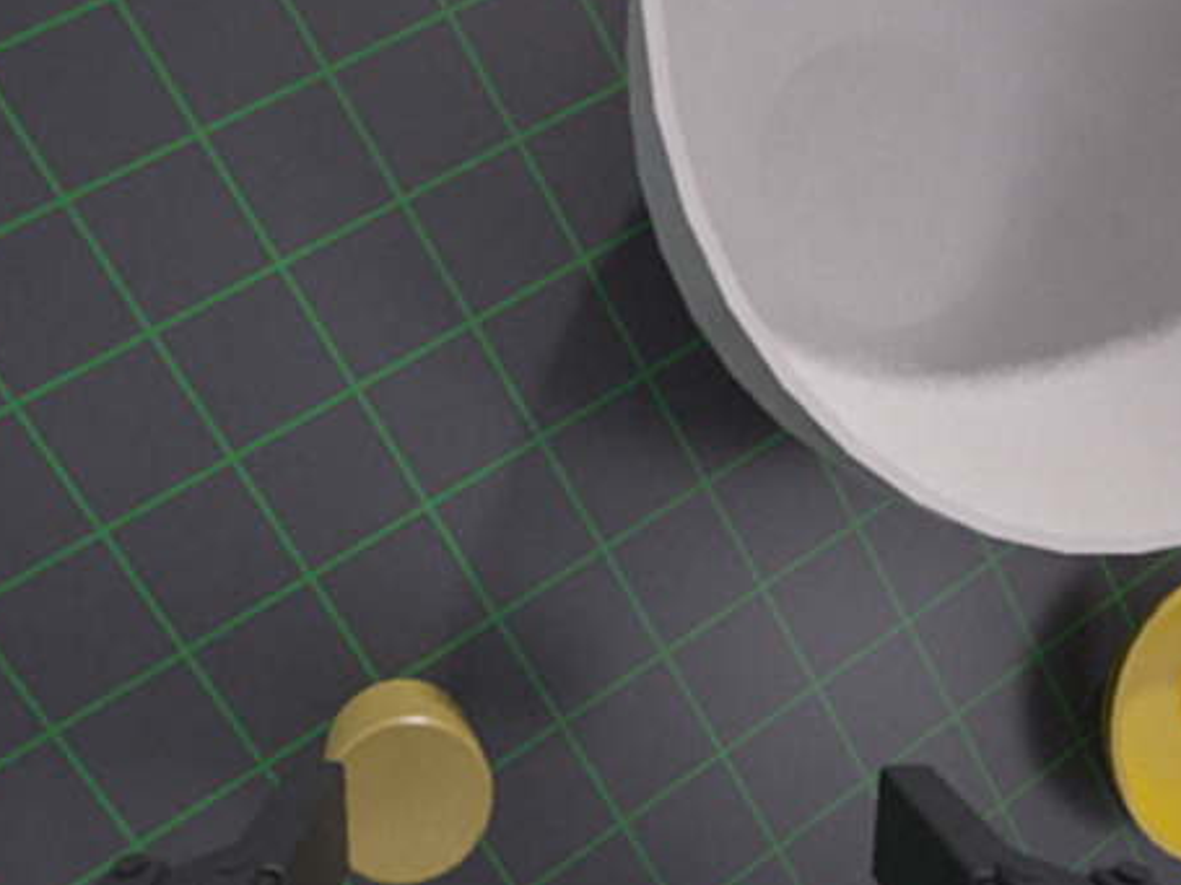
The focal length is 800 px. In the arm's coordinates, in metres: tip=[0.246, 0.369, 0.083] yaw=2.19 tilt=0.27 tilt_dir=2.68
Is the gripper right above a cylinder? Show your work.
Cylinder: pixel (408, 782)
Spot straight below the gripper: (548, 736)
Offset right in the picture ≈ -0.037 m
Offset up in the picture ≈ 0.003 m
Picture right, in the arm's axes = (cos(yaw), sin(yaw)) = (cos(2.19), sin(2.19)) = (-0.580, 0.814)
Picture up, in the arm's axes = (-sin(yaw), cos(yaw)) = (-0.814, -0.580)
Move = offset right × picture right + offset up × picture up = -0.037 × (-0.580, 0.814) + 0.003 × (-0.814, -0.580) = (0.019, -0.032) m
Target = tip + move = (0.246, 0.369) + (0.019, -0.032) = (0.265, 0.337) m
Distance to move = √(0.019² + (-0.032)²) = 0.037 m
Lined up (within 0.02 m)? 0.037 ≥ 0.02, so no
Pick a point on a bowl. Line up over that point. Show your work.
Bowl: pixel (1026, 195)
Spot straight below the gripper: (548, 736)
Offset right in the picture ≈ 0.132 m
Offset up in the picture ≈ 0.143 m
Picture right, in the arm's axes = (cos(yaw), sin(yaw)) = (cos(2.19), sin(2.19)) = (-0.580, 0.814)
Picture up, in the arm's axes = (-sin(yaw), cos(yaw)) = (-0.814, -0.580)
Move = offset right × picture right + offset up × picture up = 0.132 × (-0.580, 0.814) + 0.143 × (-0.814, -0.580) = (-0.193, 0.025) m
Target = tip + move = (0.246, 0.369) + (-0.193, 0.025) = (0.053, 0.394) m
Distance to move = √((-0.193)² + 0.025²) = 0.195 m
Lined up already (within 0.02 m)? 0.195 ≥ 0.02, so no
